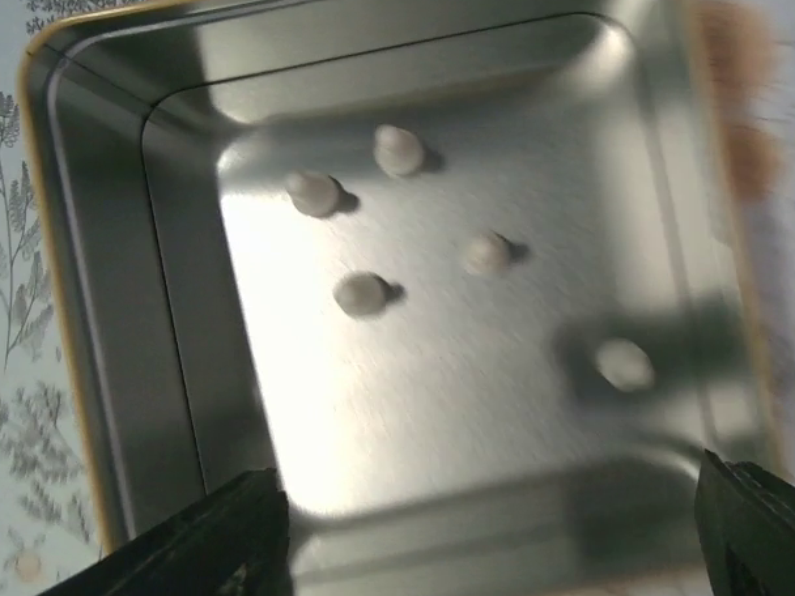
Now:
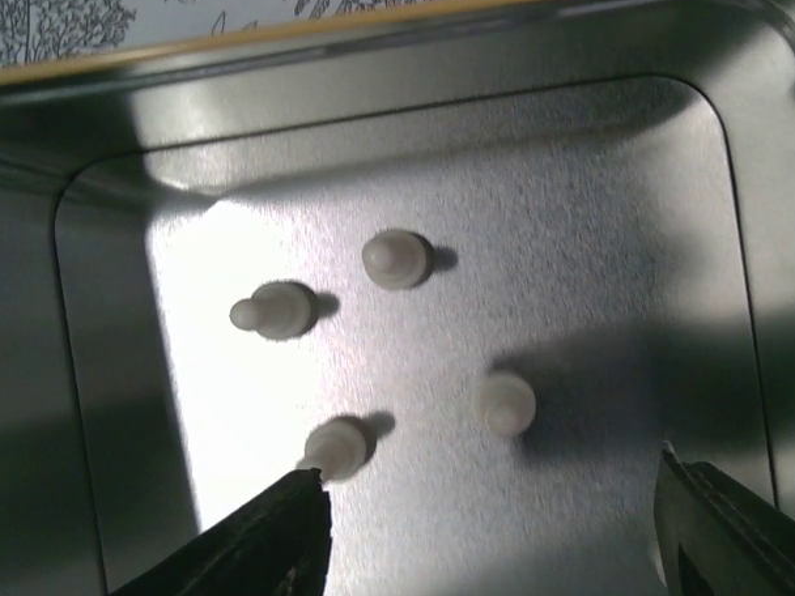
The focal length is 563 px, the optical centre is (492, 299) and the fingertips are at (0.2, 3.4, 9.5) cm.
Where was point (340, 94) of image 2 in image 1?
[353, 30]
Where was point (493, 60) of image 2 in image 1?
out of view
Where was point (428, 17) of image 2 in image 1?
out of view
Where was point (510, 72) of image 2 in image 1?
[477, 10]
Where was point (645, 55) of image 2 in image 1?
out of view
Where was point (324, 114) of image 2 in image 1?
[342, 49]
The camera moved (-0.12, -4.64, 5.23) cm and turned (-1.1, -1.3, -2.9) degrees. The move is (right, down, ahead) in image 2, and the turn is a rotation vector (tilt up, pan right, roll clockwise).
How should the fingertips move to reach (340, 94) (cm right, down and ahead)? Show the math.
Same point in image 1: (353, 30)
Lens distortion: small
With the camera's turn undone = (353, 30) rotated by (1.1, 1.3, 2.9) degrees = (379, 12)
Shift in y = 12 - 94 = -82 px
Pixels from centre = 12 - 299 = -287 px
Depth = (focal length * move down - pixels from centre * move ahead) / shift = (563 * (-4.64) - (-287) * 5.23) / (-82) = (-2612.32 - (-1501.01)) / (-82) = -1111.31 / (-82) = 13.6 cm
Right of the camera = (x - centre x) * depth / focal length = (340 - 492) * 13.6 / 563 = -3.7 cm
Down from the camera = (y - centre y) * depth / focal length = (94 - 299) * 13.6 / 563 = -5.0 cm
From the fingertips = (right, down, depth) - fingertips = (-3.7, -5.0, 13.6) - (0.2, 3.4, 9.5) = (-3.9, -8.4, 4.1) cm
Between the fingers? no
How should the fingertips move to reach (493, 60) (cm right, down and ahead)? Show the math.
Same point in image 1: out of view, so can't triangulate
Depth by eye ≈ 12.1 cm
Right of the camera = (x - centre x) * depth / focal length = (493 - 492) * 12.1 / 563 = 0.0 cm
Down from the camera = (y - centre y) * depth / focal length = (60 - 299) * 12.1 / 563 = -5.1 cm
From the fingertips = (right, down, depth) - fingertips = (0.0, -5.1, 12.1) - (0.2, 3.4, 9.5) = (-0.2, -8.5, 2.6) cm
Between the fingers? no
